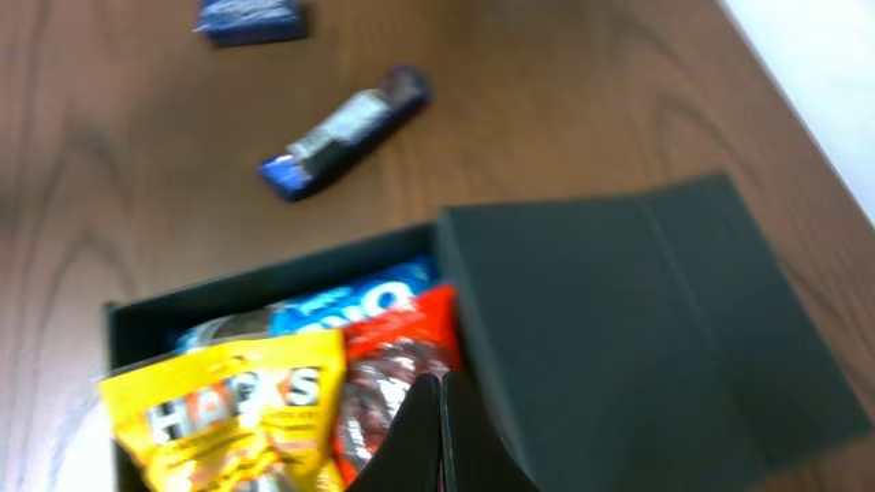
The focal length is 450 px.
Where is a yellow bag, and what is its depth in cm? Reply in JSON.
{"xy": [223, 410], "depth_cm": 22.3}
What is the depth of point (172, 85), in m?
0.36
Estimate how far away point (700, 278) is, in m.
0.32
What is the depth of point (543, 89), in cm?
36.9
